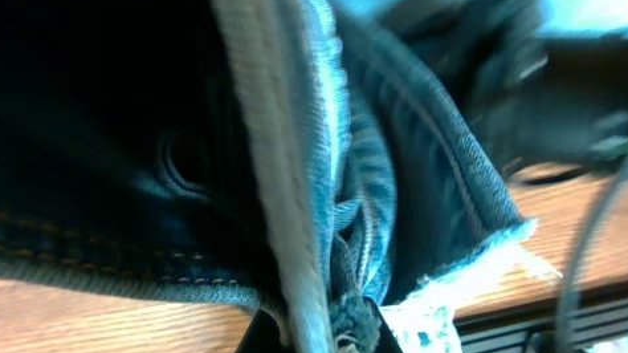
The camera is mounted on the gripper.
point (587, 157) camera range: 157mm
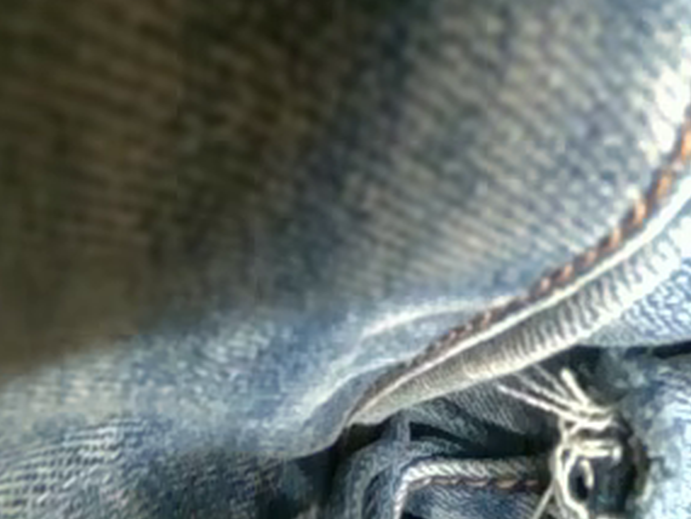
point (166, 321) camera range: 83mm
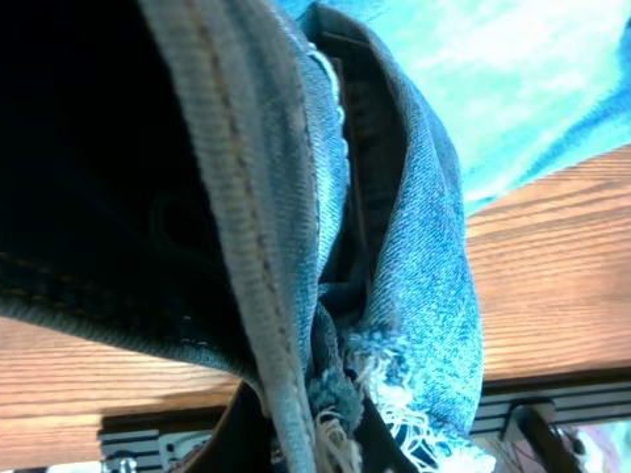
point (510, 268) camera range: 359mm
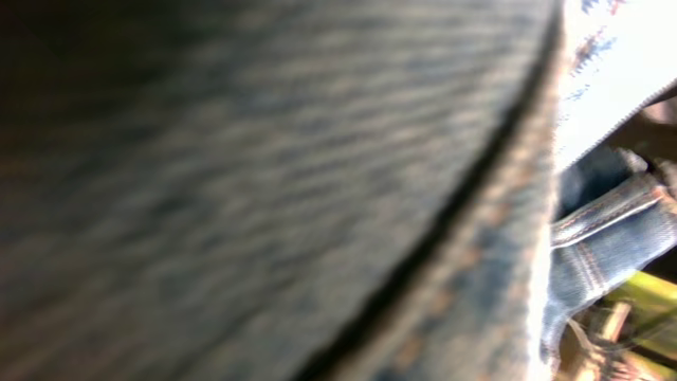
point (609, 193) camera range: 339mm
